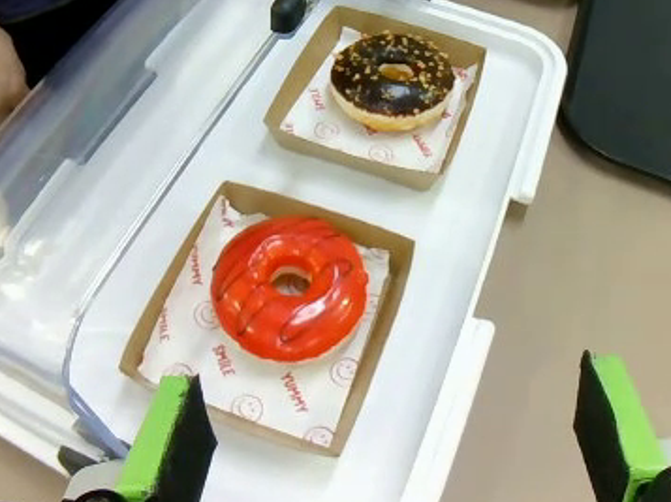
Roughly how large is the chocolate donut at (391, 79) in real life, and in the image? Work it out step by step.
Actual span ≈ 9.2 cm
Edge pixels: (331, 81), (453, 81)
Span in pixels = 453 - 331 = 122 px
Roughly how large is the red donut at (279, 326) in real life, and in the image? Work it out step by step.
Actual span ≈ 8.9 cm
Edge pixels: (236, 341), (342, 235)
Span in pixels = sqrt((342 - 236)^2 + (341 - 235)^2) = 150 px
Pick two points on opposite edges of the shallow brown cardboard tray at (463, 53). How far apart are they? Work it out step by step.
Actual span ≈ 13.7 cm
Edge pixels: (292, 68), (464, 122)
Span in pixels = sqrt((464 - 292)^2 + (122 - 68)^2) = 180 px
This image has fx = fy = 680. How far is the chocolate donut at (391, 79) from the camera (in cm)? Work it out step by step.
Distance from the camera = focal length * actual span / span in pixels = 680 * 9.2 / 122 = 51.3 cm
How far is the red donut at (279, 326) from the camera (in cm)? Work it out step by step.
Distance from the camera = focal length * actual span / span in pixels = 680 * 8.9 / 150 = 40.3 cm
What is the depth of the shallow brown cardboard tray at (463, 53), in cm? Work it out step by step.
Distance from the camera = focal length * actual span / span in pixels = 680 * 13.7 / 180 = 51.8 cm
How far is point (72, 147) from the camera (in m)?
0.260
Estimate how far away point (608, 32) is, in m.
0.602
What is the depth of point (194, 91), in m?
0.273
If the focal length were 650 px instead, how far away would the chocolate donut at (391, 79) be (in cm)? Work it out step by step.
Distance from the camera = focal length * actual span / span in pixels = 650 * 9.2 / 122 = 49.0 cm
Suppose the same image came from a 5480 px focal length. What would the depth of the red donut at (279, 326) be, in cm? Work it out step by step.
Distance from the camera = focal length * actual span / span in pixels = 5480 * 8.9 / 150 = 325.1 cm
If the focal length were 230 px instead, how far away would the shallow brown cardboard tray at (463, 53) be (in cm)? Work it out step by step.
Distance from the camera = focal length * actual span / span in pixels = 230 * 13.7 / 180 = 17.5 cm
